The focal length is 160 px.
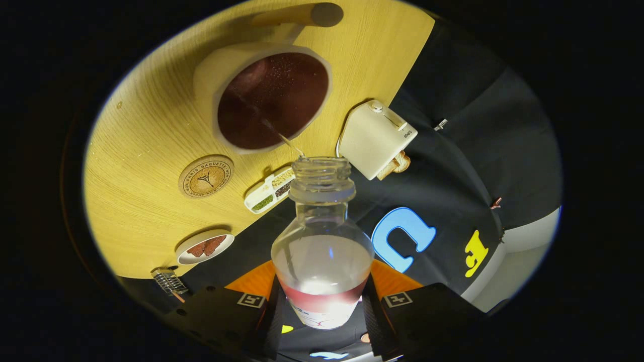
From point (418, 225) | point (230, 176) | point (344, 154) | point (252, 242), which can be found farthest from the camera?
point (418, 225)

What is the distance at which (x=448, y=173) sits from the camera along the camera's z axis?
0.757 metres

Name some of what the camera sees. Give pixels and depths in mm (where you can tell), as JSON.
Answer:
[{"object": "clear plastic bottle", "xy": [322, 251]}, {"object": "round cork coaster", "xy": [206, 176], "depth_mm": 189}, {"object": "round white cup", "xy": [271, 100]}, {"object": "wood-grain bench", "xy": [146, 151]}]

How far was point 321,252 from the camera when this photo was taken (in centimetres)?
8.1

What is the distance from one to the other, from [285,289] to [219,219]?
0.278 metres

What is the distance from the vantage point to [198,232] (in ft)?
0.803

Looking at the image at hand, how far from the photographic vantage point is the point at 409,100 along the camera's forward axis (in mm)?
803

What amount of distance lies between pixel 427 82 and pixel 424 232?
93.0 centimetres

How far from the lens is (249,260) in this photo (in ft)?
1.804

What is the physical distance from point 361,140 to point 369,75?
193 millimetres

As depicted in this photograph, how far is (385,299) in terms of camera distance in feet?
0.211

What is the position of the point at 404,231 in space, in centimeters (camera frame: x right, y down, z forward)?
(34.7, 21.9, 64.5)

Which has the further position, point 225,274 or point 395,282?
point 225,274

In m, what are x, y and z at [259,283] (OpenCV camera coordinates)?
(-0.045, 0.074, 0.086)

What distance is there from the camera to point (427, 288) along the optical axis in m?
0.064

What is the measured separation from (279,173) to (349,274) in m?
0.296

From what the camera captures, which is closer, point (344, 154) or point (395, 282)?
point (395, 282)

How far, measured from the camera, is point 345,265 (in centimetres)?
7.9
